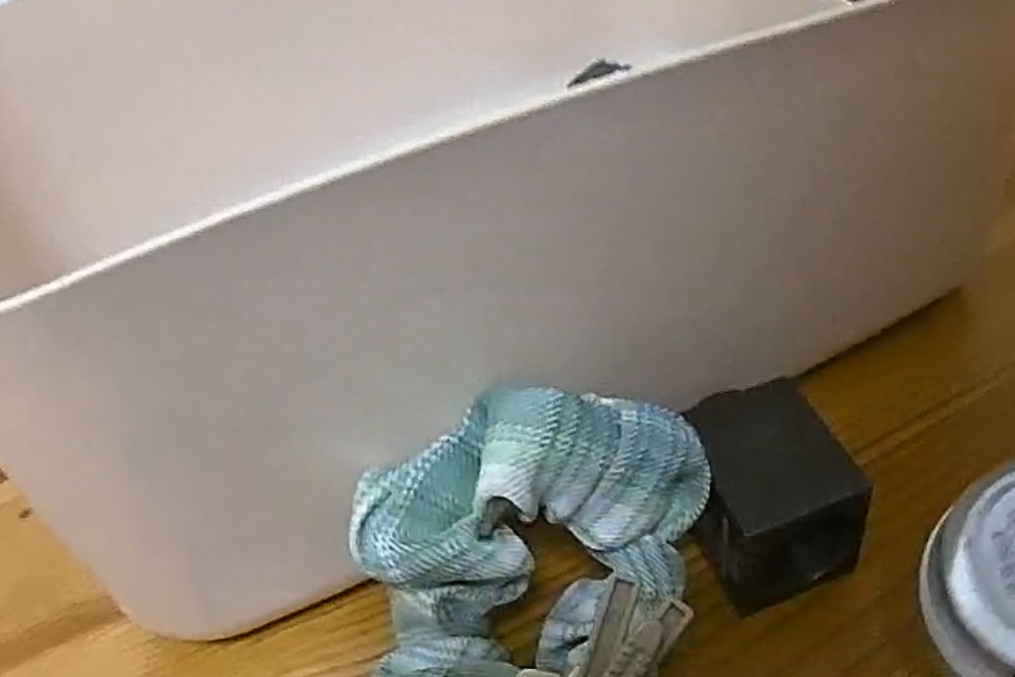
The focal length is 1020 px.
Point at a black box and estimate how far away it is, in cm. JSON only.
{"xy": [782, 524], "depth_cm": 21.0}
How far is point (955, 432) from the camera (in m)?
0.264
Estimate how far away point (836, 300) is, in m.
0.249
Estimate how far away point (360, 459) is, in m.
0.200
